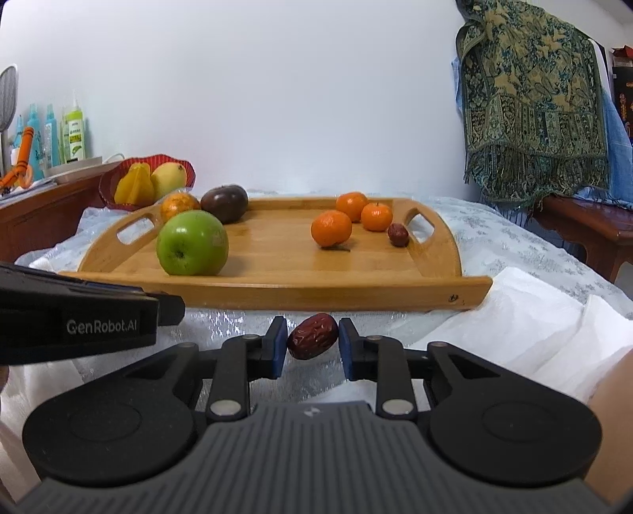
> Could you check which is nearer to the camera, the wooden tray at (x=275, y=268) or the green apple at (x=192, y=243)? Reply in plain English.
The green apple is closest.
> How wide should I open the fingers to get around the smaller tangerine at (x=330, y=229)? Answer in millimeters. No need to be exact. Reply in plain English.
Maybe 40mm.
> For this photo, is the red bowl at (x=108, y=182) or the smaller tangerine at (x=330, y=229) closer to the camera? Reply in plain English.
That's the smaller tangerine.
